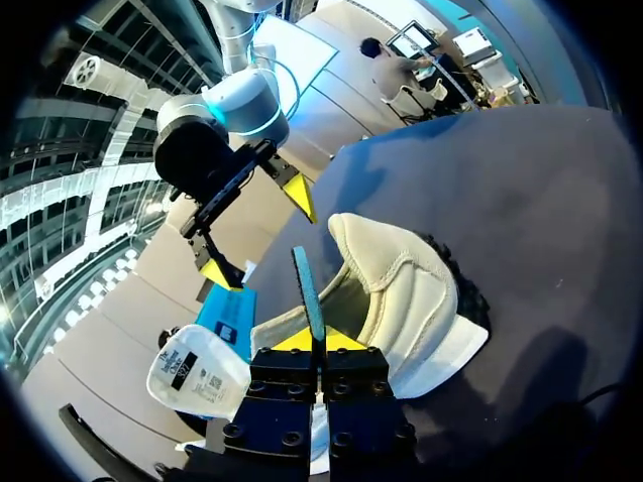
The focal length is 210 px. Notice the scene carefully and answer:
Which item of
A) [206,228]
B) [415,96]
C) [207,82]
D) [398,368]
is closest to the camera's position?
[398,368]

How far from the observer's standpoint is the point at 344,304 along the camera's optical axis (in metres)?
0.142

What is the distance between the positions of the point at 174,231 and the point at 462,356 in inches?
115.31

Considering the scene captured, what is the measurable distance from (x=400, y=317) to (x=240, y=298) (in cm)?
59.3

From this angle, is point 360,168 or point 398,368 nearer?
point 398,368

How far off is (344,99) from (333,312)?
214.0cm

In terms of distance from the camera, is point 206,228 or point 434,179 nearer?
point 206,228

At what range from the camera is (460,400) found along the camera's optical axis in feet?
0.289

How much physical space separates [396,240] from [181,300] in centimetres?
262.3

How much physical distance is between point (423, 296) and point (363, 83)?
2.188 m

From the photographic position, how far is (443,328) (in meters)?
0.098

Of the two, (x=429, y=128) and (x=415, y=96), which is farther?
(x=415, y=96)

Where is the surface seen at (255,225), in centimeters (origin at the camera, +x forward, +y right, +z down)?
(237.6, -75.4, -18.2)

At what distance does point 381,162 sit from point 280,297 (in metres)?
0.382

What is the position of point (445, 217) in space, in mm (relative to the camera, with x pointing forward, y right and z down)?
(203, 135, -26)

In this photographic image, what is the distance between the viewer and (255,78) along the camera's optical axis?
248 mm

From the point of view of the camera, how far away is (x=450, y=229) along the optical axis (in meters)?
0.189

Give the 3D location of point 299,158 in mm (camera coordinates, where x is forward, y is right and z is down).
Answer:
(2061, -225, -840)

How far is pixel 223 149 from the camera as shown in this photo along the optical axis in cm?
18.4

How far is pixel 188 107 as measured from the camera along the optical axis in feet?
0.729

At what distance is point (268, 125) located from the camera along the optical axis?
0.328m

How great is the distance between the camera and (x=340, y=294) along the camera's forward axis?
0.476 ft

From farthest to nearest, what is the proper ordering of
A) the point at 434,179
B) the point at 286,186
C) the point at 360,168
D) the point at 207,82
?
the point at 207,82, the point at 360,168, the point at 434,179, the point at 286,186
